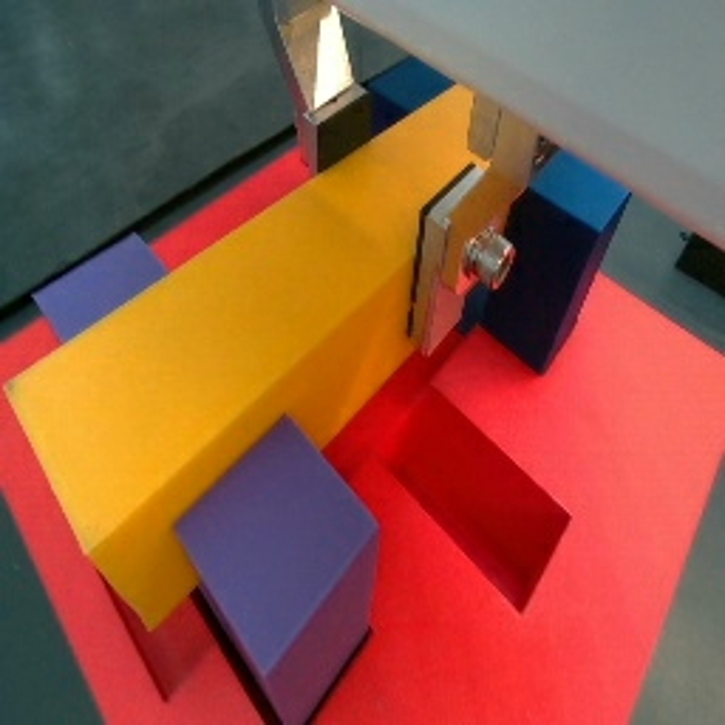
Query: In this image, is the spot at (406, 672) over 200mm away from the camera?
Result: No
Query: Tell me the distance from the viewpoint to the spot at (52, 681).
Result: Around 170mm
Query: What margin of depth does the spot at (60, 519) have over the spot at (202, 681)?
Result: Around 23mm
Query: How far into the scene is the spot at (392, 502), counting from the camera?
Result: Around 152mm
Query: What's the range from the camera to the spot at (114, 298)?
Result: Around 119mm
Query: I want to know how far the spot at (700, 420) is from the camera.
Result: Around 171mm
